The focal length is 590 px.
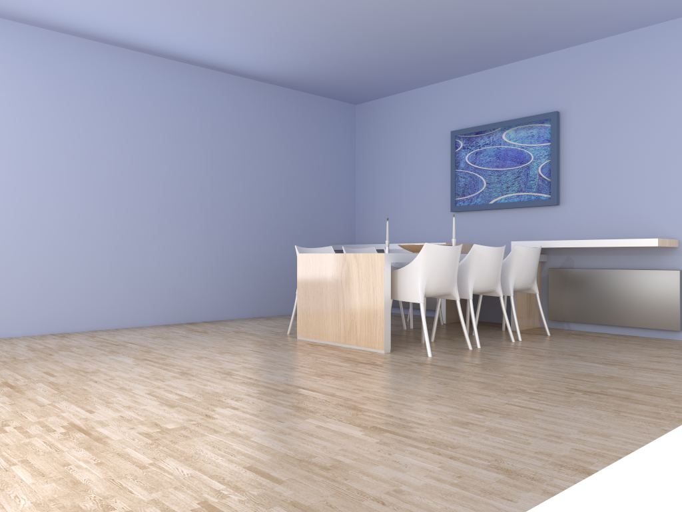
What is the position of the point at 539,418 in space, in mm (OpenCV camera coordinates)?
(851, 696, 2536)

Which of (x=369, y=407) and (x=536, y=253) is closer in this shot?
(x=369, y=407)

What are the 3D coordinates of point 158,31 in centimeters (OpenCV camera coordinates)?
(-163, -200, 527)

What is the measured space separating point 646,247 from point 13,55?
5696mm

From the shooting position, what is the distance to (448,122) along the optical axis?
6.70 metres

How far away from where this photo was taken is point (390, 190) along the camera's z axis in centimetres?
735

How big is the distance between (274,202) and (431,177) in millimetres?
1849

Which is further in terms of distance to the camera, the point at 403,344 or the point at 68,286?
the point at 68,286

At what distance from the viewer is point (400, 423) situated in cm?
246

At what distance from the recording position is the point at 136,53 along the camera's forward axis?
5.78m

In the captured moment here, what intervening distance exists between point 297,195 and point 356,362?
3625 mm

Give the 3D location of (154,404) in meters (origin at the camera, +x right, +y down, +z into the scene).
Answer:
(-0.87, 0.69, 2.76)

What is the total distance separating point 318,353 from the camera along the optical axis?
13.9ft

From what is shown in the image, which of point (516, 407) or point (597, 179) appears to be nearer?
point (516, 407)

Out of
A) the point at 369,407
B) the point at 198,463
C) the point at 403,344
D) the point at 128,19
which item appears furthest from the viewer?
the point at 128,19

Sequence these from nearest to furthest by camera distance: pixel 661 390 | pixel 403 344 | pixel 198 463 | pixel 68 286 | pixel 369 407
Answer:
pixel 198 463 < pixel 369 407 < pixel 661 390 < pixel 403 344 < pixel 68 286

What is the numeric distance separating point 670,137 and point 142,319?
5083 mm

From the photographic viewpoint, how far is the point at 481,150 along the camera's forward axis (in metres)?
6.29

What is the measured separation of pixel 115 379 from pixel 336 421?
4.95 ft

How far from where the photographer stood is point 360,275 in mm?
4409

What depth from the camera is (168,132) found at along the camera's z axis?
6.01 metres

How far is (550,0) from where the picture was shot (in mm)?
4616

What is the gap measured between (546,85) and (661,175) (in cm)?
145
